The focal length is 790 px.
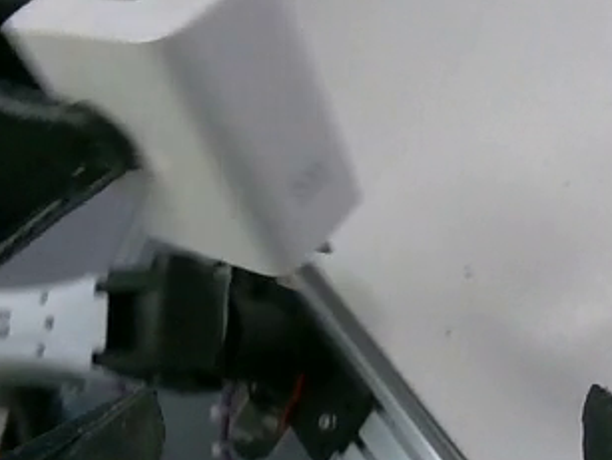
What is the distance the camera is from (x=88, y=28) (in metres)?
0.15

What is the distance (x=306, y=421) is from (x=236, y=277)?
0.14 meters

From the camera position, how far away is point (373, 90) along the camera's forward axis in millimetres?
599

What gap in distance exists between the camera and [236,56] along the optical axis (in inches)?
5.57

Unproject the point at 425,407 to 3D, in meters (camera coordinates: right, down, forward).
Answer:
(0.078, 0.115, 0.496)

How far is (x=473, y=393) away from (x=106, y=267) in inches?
19.74

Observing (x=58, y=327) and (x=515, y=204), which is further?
(x=58, y=327)

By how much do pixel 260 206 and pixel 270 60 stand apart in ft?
0.09

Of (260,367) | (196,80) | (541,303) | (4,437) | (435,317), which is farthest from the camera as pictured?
(4,437)

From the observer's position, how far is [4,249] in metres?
0.20

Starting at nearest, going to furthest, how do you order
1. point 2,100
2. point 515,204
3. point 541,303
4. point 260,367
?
point 2,100 → point 541,303 → point 515,204 → point 260,367

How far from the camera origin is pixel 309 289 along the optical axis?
1.978ft

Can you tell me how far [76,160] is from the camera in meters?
0.17

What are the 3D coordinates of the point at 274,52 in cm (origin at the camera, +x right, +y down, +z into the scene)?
(-0.5, -3.2, 14.7)

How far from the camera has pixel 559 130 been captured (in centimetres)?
46.0

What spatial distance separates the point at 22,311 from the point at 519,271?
312 mm

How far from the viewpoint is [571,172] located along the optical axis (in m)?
0.45

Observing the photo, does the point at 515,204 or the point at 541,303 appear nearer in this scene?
the point at 541,303

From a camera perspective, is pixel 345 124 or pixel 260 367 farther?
pixel 345 124

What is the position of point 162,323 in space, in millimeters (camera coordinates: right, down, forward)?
(-89, 59, 500)

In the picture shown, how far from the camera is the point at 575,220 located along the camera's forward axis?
1.437 ft

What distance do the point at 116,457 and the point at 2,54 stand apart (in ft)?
0.42

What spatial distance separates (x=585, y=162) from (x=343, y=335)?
8.37 inches
